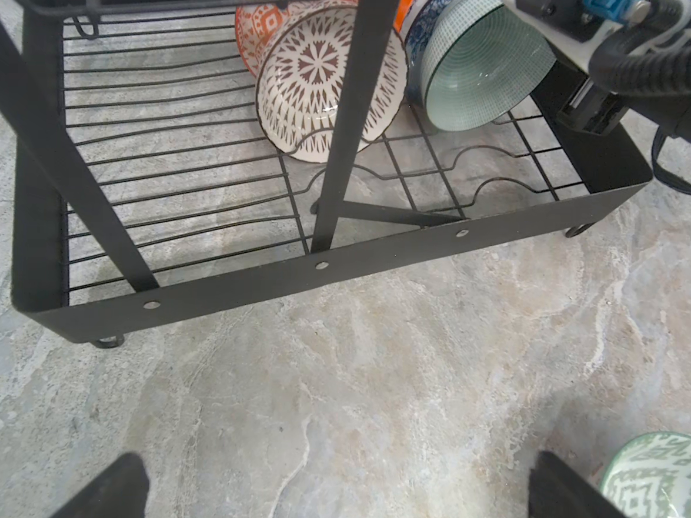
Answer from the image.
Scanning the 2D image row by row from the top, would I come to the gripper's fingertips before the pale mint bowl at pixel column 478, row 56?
no
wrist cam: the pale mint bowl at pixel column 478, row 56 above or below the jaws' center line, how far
up 7.3cm
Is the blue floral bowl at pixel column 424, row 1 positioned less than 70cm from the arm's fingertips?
yes
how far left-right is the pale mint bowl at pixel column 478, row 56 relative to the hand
right 11.9cm
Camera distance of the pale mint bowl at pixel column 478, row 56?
~32.3cm
